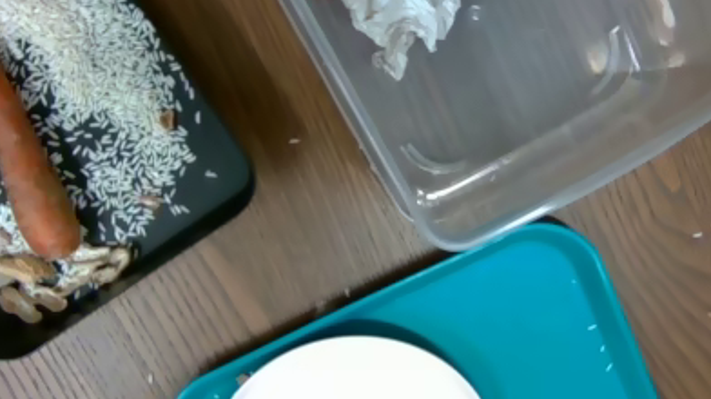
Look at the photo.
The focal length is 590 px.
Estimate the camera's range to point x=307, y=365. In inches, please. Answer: It's roughly 14.7 inches from the lens.
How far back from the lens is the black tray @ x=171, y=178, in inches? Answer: Close to 14.3 inches.
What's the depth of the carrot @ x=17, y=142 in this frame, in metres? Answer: I'd estimate 0.343 metres.
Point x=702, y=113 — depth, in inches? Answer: I'd say 10.2 inches.
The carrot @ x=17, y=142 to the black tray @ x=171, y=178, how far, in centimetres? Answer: Straight line: 7.9 centimetres.
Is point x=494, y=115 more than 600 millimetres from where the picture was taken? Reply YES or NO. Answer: NO
